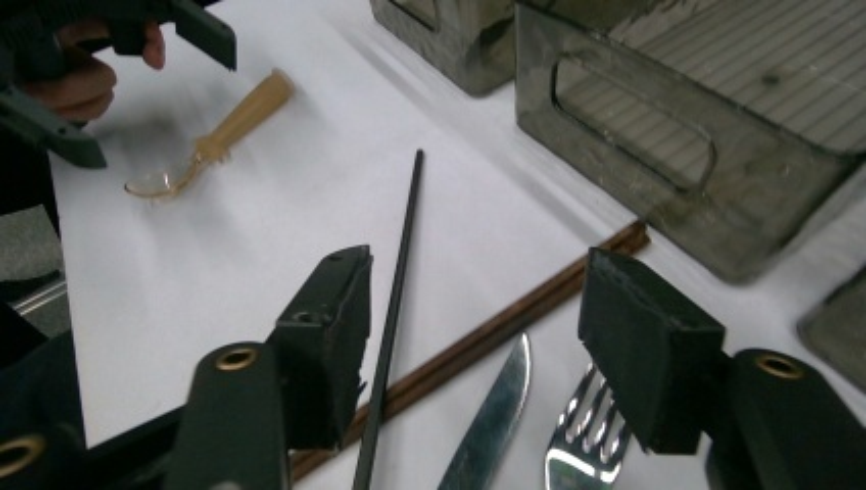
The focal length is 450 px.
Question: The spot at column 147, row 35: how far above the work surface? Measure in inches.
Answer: 2.9 inches.

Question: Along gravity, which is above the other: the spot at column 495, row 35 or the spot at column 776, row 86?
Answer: The spot at column 495, row 35.

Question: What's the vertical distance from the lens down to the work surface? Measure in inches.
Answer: 7.2 inches.

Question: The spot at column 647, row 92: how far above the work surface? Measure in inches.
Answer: 2.6 inches.

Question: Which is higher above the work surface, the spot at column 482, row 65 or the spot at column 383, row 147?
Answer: The spot at column 482, row 65.

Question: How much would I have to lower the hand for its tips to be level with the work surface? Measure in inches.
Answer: 3.4 inches.

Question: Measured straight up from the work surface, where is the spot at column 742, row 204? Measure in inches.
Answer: 1.7 inches.

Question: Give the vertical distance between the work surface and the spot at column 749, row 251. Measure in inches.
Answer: 0.9 inches.

